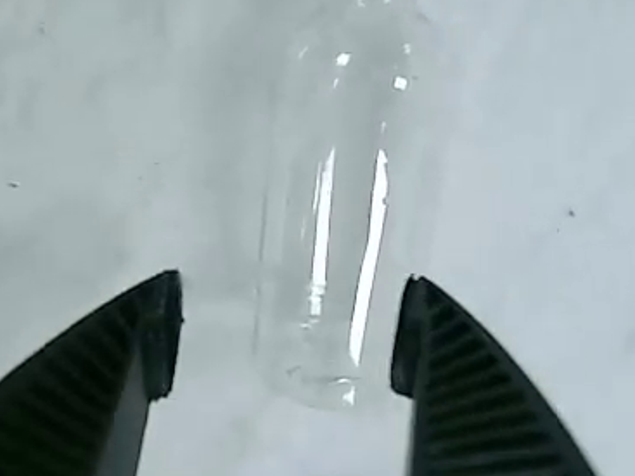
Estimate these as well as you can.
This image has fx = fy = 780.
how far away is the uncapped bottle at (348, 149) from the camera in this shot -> 20.4cm
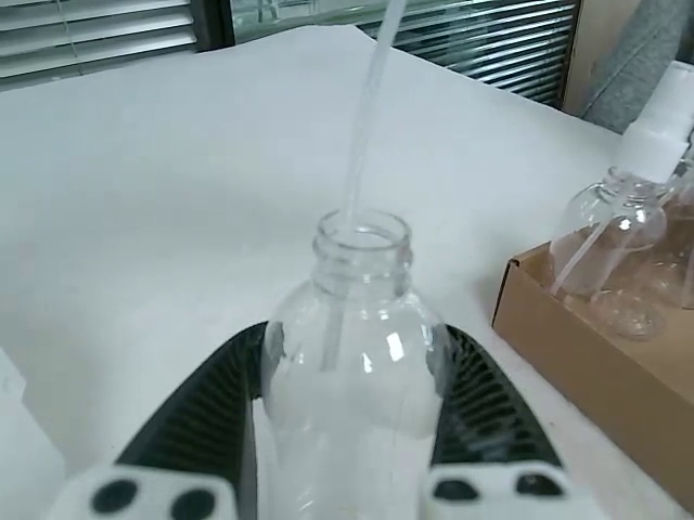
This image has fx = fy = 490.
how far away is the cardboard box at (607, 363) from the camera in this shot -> 20.7cm
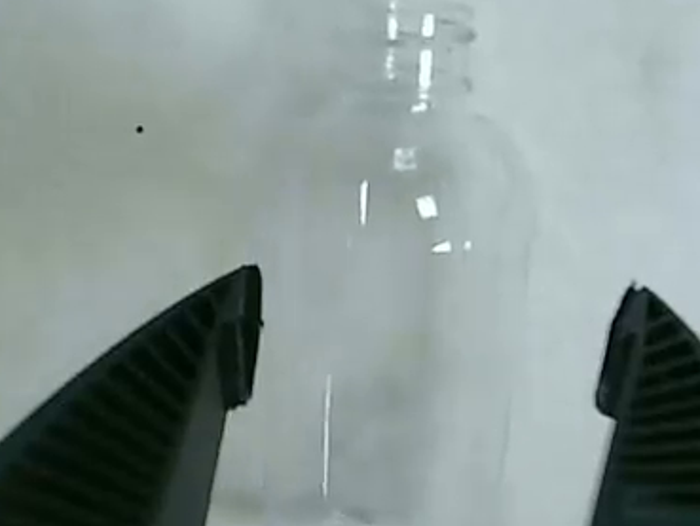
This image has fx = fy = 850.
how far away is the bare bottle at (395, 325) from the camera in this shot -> 16.3cm
